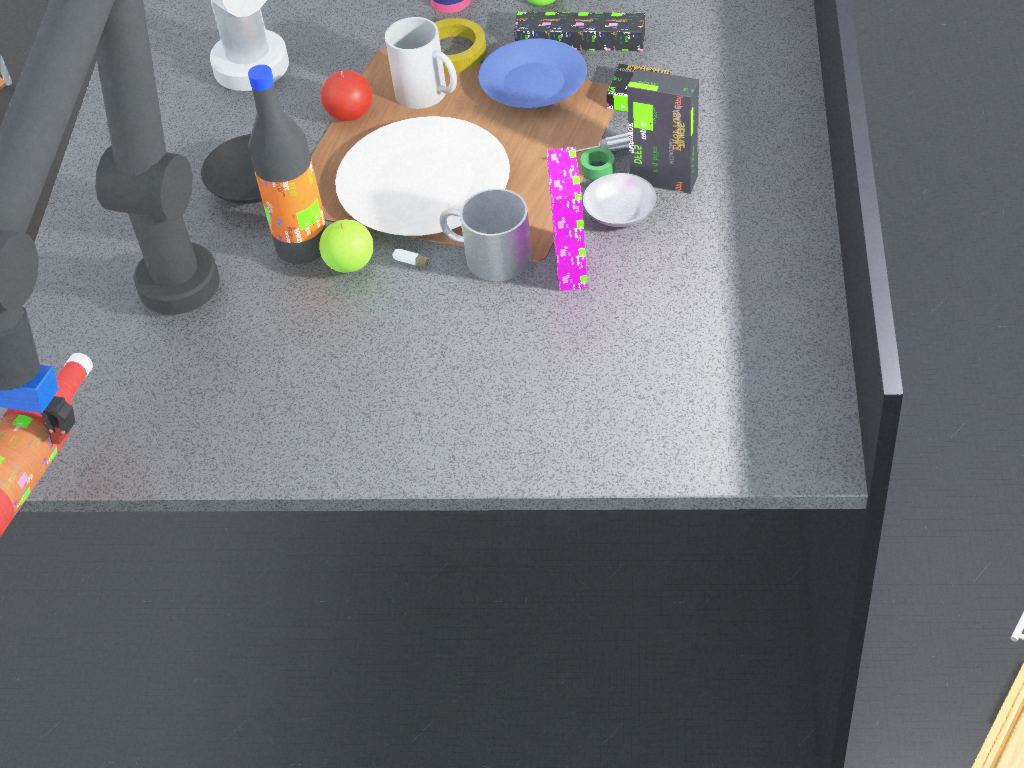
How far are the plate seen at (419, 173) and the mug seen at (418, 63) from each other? 0.17 metres
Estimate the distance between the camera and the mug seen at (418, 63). 2.36 metres
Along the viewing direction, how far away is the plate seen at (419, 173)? 2.32 metres
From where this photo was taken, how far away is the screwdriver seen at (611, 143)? 2.31 metres
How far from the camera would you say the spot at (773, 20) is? 2.49 metres
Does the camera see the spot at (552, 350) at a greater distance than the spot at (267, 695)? no
